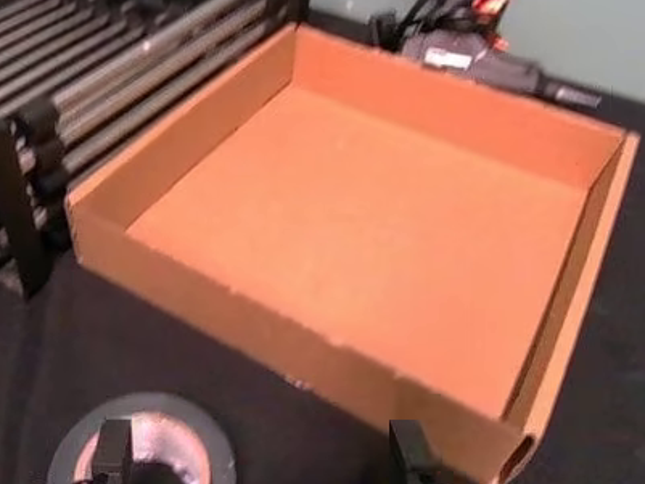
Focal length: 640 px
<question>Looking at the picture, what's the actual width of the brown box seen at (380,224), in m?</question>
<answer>0.200</answer>
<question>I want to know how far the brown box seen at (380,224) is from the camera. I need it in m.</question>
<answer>0.321</answer>
